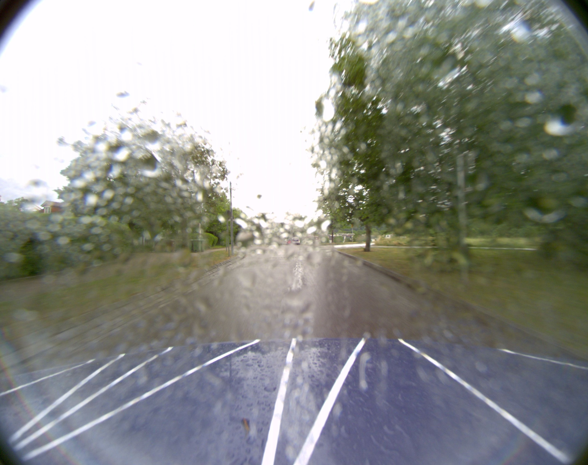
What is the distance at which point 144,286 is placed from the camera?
5720mm

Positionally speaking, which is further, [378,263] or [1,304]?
[378,263]

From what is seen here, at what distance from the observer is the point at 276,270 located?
30.2ft

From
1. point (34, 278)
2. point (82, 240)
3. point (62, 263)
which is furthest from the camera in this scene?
point (82, 240)

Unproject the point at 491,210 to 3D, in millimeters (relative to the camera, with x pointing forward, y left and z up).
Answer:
(4901, -4650, 586)

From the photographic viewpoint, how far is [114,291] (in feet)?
17.1

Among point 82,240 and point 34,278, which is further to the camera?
point 82,240

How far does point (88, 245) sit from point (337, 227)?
28.7 m

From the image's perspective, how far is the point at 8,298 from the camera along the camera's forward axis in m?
5.39

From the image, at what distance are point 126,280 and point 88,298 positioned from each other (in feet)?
5.64

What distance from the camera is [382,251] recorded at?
14.9 meters

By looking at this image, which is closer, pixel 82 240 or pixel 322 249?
pixel 82 240

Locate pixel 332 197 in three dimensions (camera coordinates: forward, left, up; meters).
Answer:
(14.50, -2.61, 2.64)

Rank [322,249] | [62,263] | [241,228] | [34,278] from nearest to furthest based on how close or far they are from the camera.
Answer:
[34,278] < [62,263] < [322,249] < [241,228]

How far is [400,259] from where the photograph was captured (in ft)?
36.4

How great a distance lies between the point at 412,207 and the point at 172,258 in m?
13.4

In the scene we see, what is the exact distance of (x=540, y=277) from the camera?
6379 millimetres

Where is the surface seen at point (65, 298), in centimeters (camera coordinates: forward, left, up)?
(470, 522, -145)

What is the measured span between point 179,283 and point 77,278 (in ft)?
15.4

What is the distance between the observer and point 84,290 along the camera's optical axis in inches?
211

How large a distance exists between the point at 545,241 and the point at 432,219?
854cm

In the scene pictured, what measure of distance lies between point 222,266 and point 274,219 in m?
29.4

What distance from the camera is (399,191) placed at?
248 inches
